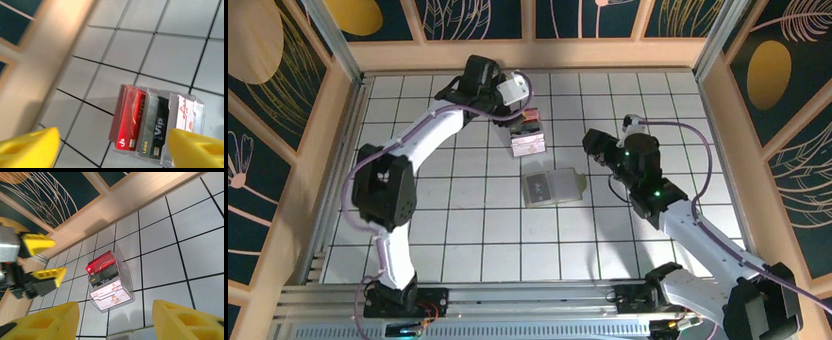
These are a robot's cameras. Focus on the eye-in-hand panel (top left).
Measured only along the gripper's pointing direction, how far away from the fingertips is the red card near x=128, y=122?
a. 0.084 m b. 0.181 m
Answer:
a
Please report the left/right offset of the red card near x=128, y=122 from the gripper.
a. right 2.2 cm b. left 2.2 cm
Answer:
a
